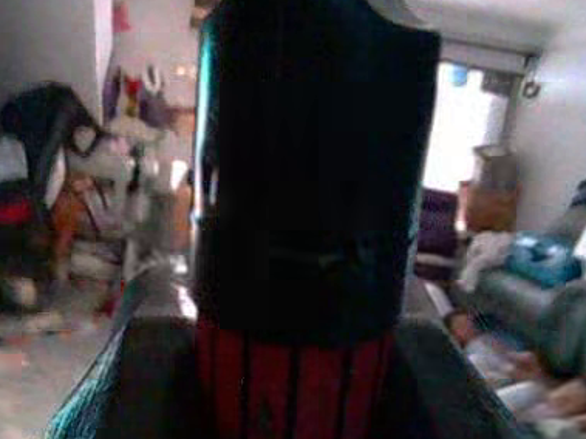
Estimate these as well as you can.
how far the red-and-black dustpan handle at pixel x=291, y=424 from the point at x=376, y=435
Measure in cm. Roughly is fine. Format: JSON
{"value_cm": 1}
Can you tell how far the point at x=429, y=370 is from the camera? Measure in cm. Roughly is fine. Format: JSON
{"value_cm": 7}
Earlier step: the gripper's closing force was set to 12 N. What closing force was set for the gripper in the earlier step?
12 N.
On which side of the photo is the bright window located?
On the right side.
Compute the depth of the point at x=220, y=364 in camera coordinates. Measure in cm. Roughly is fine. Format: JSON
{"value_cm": 6}
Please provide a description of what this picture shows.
The picture shows a large black object with a red, dark-striped lower section in the foreground, set against a blurry, cluttered room with a bright window and various household items.
